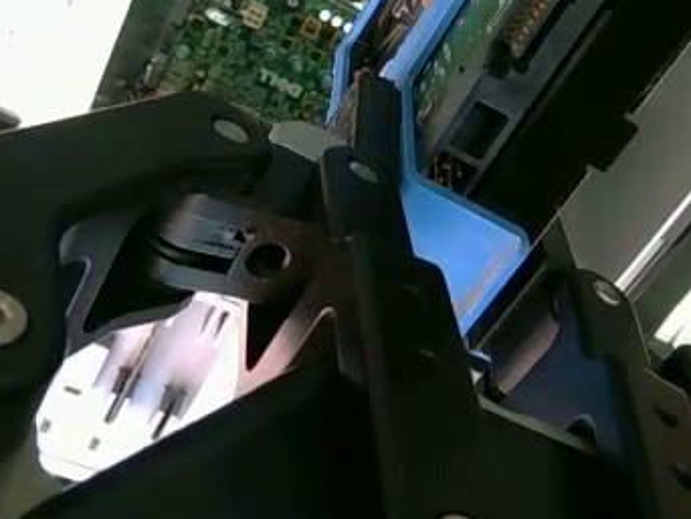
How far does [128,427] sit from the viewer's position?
2.088ft

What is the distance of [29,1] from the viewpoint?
0.299m

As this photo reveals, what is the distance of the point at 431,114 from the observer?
0.143m

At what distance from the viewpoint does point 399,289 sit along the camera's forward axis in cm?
9.3

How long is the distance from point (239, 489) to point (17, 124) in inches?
11.59

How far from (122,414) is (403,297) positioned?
56.1 cm

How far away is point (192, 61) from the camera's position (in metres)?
0.456

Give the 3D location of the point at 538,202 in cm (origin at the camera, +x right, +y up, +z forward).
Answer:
(3.4, 1.0, 13.9)

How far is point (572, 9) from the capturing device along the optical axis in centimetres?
12.2

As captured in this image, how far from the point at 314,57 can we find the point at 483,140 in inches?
13.05

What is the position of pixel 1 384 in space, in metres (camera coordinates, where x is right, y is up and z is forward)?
(-0.028, -0.010, 0.067)

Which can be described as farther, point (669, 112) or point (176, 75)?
point (176, 75)

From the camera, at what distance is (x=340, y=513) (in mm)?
73

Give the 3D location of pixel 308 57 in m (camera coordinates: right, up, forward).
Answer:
(-0.021, 0.115, 0.451)

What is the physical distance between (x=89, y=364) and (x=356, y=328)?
1.751 feet

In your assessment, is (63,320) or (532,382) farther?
(532,382)

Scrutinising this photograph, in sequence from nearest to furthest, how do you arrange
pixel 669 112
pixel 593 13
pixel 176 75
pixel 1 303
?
pixel 1 303, pixel 593 13, pixel 669 112, pixel 176 75

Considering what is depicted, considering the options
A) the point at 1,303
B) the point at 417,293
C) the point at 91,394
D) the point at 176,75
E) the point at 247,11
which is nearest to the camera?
the point at 1,303

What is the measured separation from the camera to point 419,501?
0.069 m

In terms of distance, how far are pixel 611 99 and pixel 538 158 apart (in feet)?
0.051

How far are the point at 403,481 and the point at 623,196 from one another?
1.172 ft

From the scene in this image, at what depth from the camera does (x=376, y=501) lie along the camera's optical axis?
0.069 metres

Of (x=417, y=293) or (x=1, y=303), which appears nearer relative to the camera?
(x=1, y=303)
